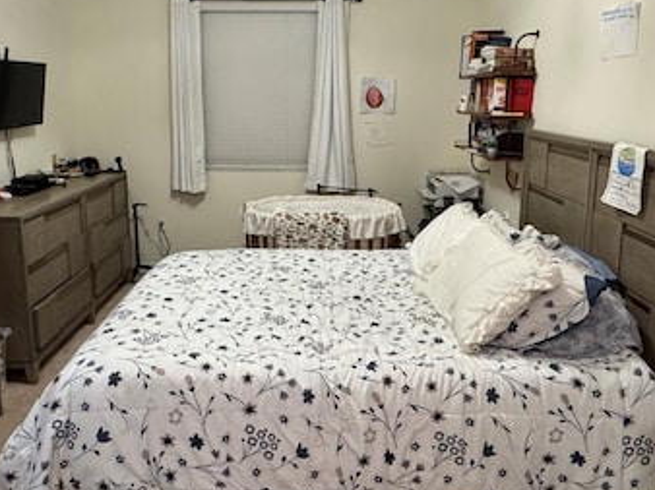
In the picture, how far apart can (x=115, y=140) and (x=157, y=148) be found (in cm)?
34

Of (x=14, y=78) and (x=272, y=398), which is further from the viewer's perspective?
(x=14, y=78)

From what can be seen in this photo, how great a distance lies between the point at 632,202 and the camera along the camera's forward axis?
1.84 m

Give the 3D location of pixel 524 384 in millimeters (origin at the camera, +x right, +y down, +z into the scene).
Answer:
(576, 400, 1703)

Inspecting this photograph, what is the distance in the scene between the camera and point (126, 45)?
13.3ft

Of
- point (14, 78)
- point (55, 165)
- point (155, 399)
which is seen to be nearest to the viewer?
point (155, 399)

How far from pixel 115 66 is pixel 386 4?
2.10m

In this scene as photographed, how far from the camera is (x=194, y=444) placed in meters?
1.71

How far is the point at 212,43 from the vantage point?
4.05 metres

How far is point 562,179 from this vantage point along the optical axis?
2410mm

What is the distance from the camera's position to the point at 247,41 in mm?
4034

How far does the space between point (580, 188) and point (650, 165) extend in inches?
19.4

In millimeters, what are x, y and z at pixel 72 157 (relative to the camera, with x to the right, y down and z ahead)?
(-1952, -682, 4188)

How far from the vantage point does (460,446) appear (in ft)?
5.61

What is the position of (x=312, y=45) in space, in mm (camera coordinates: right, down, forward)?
(-113, -1508, 4044)

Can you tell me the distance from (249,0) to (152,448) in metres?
3.26

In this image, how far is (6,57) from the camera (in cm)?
320

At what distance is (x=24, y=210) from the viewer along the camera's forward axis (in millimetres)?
2770

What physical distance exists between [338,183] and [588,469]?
281 cm

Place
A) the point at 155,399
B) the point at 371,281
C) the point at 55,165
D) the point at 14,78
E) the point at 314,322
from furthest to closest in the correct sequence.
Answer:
the point at 55,165
the point at 14,78
the point at 371,281
the point at 314,322
the point at 155,399

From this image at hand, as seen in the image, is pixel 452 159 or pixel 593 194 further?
pixel 452 159

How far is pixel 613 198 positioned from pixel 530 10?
151 cm
